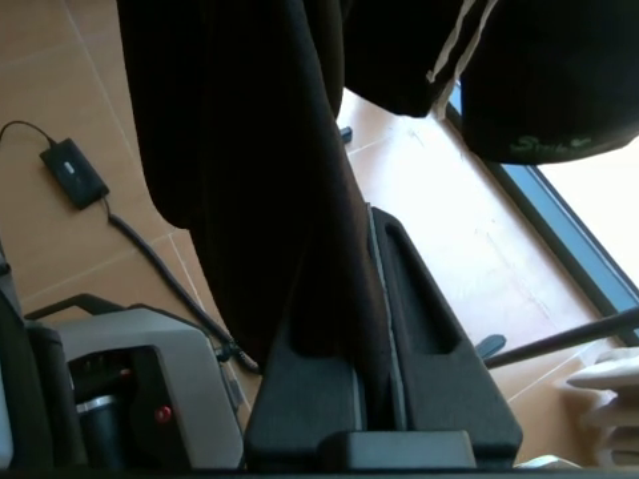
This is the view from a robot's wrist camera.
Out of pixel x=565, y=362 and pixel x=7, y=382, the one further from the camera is pixel x=565, y=362.
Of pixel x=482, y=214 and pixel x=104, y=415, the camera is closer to pixel x=104, y=415.
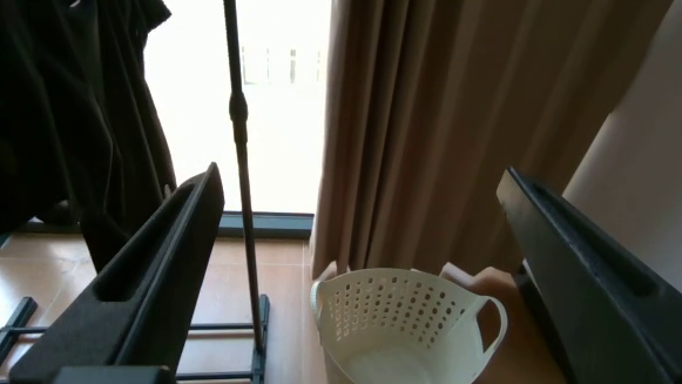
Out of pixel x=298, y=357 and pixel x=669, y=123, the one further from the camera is pixel x=298, y=357.
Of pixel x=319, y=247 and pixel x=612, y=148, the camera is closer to pixel x=612, y=148.
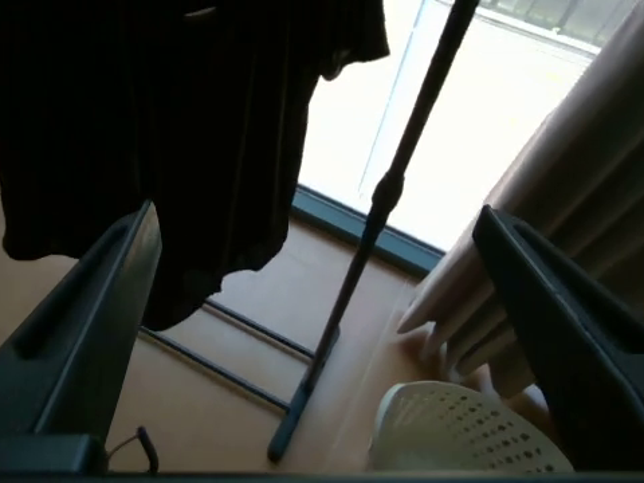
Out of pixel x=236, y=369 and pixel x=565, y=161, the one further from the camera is pixel x=236, y=369.
